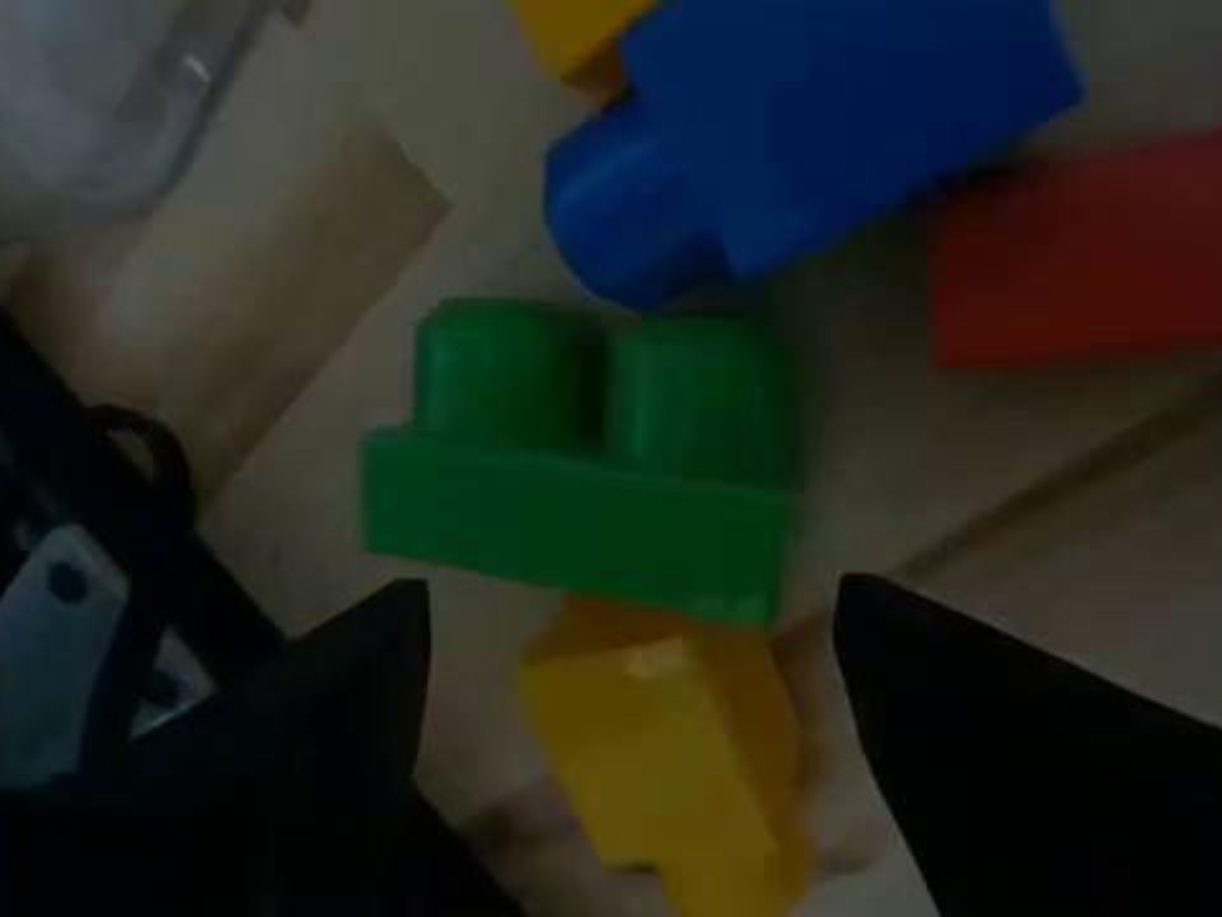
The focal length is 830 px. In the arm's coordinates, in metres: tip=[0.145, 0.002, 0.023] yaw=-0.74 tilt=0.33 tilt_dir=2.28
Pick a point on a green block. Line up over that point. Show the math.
Green block: at (586, 459)
Going straight down, the gripper lands at: (660, 577)
Error right in the image ~ -0.012 m
Error up in the image ~ 0.016 m
Image right, in the arm's axes = (cos(yaw), sin(yaw)) = (cos(-0.74), sin(-0.74)) = (0.738, -0.674)
Image up, in the arm's axes = (-sin(yaw), cos(yaw)) = (0.674, 0.738)
Move = error right * image right + error up * image up = -0.012 * (0.738, -0.674) + 0.016 * (0.674, 0.738) = (0.002, 0.020) m
Target = tip + move = (0.145, 0.002) + (0.002, 0.020) = (0.147, 0.022) m
Length of the move = sqrt(0.002**2 + 0.020**2) = 0.02010 m
Lined up before moving (within 0.02 m)? 0.02010 >= 0.02, so no
